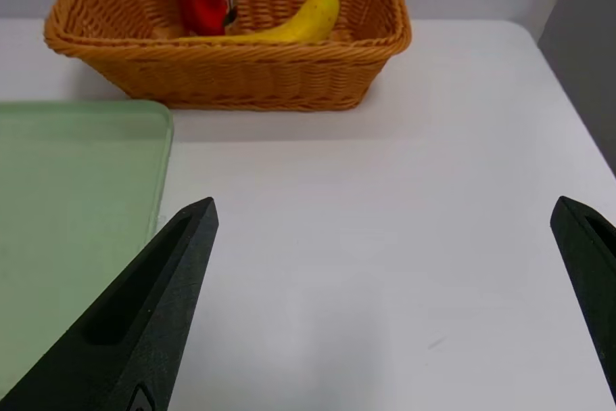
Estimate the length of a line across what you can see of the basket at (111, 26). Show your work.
Actual size ~ 26.9 cm
Opposite edges: (49, 47), (406, 47)
Size in the image = 406 - 49 = 357 px
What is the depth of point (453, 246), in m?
0.341
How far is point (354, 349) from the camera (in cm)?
29.0
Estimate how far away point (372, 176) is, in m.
0.378
